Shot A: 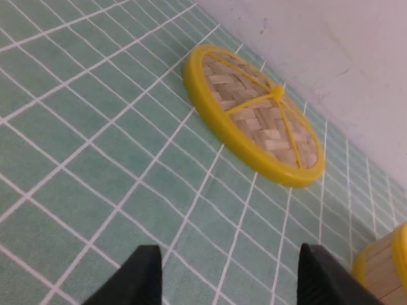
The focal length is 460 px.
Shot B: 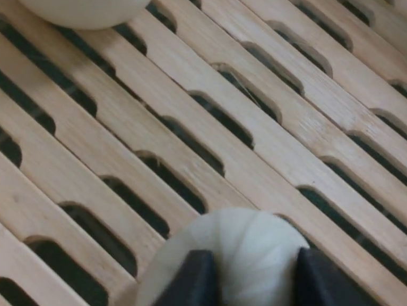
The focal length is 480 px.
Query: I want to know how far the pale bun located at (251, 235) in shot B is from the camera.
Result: 111 millimetres.
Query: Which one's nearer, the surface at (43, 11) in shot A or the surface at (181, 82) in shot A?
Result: The surface at (43, 11) in shot A.
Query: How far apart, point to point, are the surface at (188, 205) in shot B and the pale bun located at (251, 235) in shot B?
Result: 40 millimetres.
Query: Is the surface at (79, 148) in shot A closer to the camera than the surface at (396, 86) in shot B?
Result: No.
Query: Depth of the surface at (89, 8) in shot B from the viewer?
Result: 165 millimetres.
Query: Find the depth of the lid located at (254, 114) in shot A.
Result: 513 millimetres.
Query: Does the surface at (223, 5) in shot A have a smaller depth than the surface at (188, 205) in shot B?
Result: No.
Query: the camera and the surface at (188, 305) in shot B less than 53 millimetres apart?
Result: No.
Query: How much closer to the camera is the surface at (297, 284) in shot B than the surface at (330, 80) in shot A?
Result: 679 millimetres.
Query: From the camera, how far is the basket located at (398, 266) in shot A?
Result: 429 millimetres.
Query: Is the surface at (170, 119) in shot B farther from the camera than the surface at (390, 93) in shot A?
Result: No.
